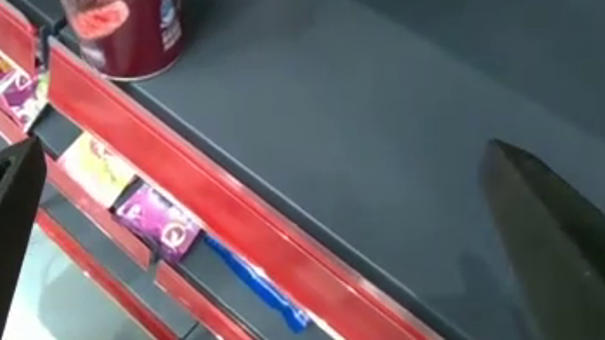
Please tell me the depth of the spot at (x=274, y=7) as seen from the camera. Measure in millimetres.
361mm
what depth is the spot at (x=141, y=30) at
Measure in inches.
11.4in
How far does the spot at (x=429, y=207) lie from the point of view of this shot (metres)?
0.299m
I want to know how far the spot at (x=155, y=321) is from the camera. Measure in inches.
42.1in
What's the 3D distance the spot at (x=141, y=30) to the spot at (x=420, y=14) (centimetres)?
17.2cm
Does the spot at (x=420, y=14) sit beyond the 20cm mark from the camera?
yes
